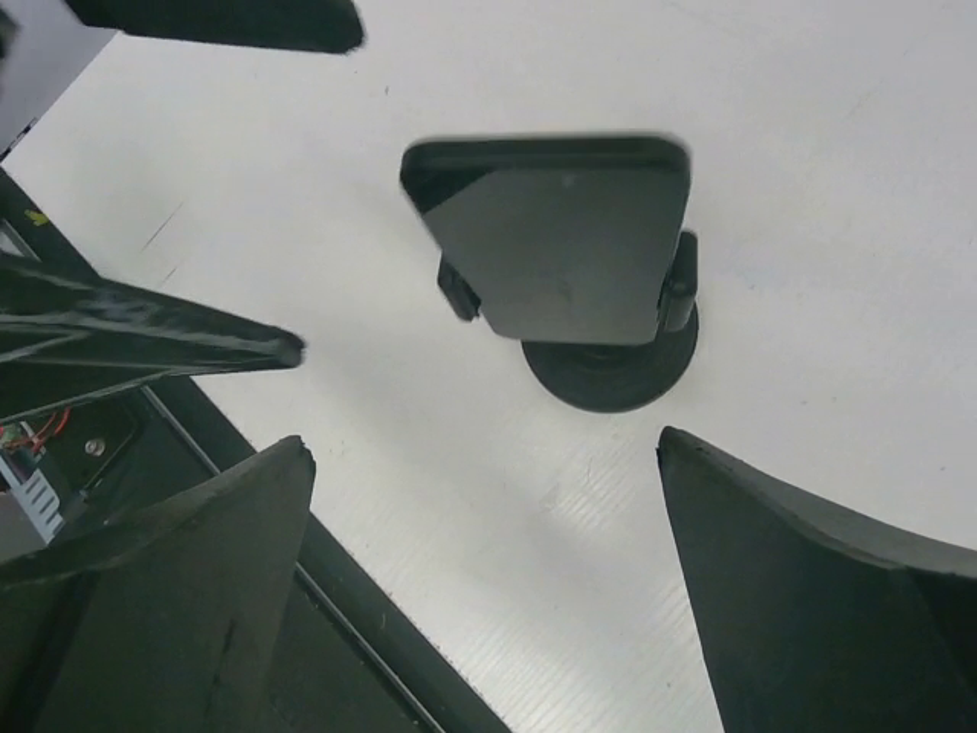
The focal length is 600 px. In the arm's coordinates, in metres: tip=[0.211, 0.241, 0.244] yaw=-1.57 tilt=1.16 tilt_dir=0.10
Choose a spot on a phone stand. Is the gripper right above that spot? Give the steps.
Phone stand: at (611, 379)
Where the gripper would land: (575, 497)
Gap right in the image ~ 0.026 m
Gap up in the image ~ 0.071 m
Image right, in the arm's axes = (cos(yaw), sin(yaw)) = (cos(-1.57), sin(-1.57)) = (0.001, -1.000)
Image up, in the arm's axes = (-sin(yaw), cos(yaw)) = (1.000, 0.001)
Move = gap right * image right + gap up * image up = 0.026 * (0.001, -1.000) + 0.071 * (1.000, 0.001) = (0.071, -0.026) m
Goal = tip + move = (0.211, 0.241) + (0.071, -0.026) = (0.282, 0.215) m
Length of the move = sqrt(0.071**2 + (-0.026)**2) = 0.076 m
Lined up (within 0.02 m)? 0.076 >= 0.02, so no
